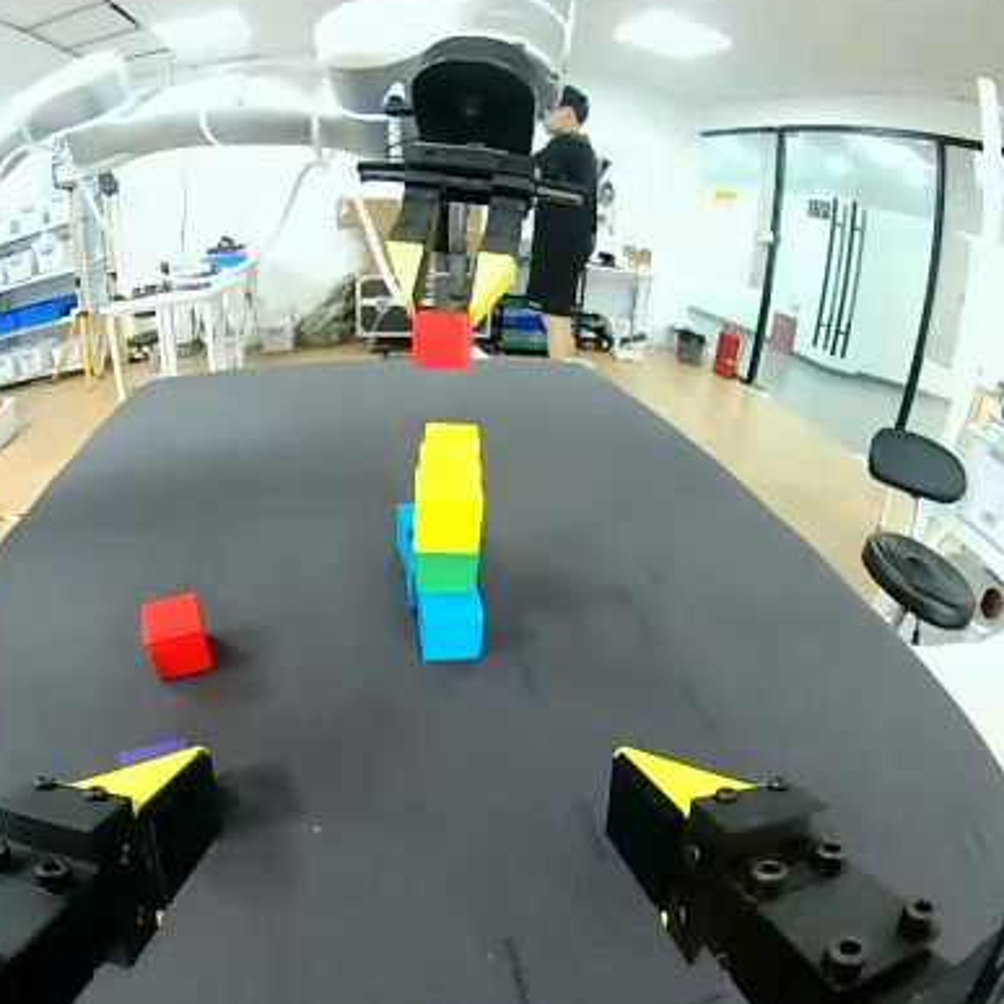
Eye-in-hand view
Prompt: For an arm entering from the left edge of the camera's view, which of the red cube @ (175, 636) or the blue cube @ (452, 616) is first in line?
Response: The red cube.

Prompt: For an arm entering from the right edge of the camera's view, which of the red cube @ (175, 636) or the blue cube @ (452, 616) is first in line?
Response: The blue cube.

